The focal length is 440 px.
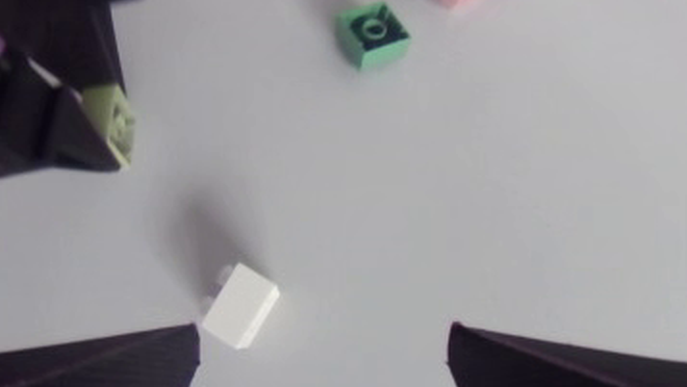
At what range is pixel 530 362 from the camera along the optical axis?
6.8 cm

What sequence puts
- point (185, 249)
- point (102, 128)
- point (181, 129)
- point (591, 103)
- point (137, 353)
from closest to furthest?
point (137, 353)
point (102, 128)
point (185, 249)
point (181, 129)
point (591, 103)

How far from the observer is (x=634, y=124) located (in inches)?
10.35

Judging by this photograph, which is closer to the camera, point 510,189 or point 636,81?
point 510,189

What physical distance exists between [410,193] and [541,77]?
0.422 feet

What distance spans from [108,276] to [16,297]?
0.064 meters

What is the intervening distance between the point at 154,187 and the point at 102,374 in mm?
170

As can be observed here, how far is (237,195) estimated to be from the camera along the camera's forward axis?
0.720 feet

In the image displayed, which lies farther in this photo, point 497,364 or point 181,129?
point 181,129

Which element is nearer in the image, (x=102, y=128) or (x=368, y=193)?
(x=102, y=128)

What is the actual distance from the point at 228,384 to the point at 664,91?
373mm

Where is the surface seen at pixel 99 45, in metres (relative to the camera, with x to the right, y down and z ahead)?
(-0.108, -0.068, 0.167)

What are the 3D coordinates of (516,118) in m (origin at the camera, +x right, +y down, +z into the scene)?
(0.105, -0.047, 0.250)

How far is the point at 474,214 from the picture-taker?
0.228 meters

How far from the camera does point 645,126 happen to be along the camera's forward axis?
0.867 ft

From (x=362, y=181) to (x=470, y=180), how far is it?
0.197 ft

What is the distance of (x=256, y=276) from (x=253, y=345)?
1.71 inches

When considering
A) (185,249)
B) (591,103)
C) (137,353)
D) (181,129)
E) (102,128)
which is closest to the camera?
(137,353)

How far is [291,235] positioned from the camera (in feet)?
0.707

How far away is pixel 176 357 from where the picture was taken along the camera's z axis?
0.298 feet

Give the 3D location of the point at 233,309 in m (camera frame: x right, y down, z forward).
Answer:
(-0.045, 0.047, 0.172)

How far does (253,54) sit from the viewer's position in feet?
0.811

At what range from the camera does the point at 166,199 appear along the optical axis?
21.5cm
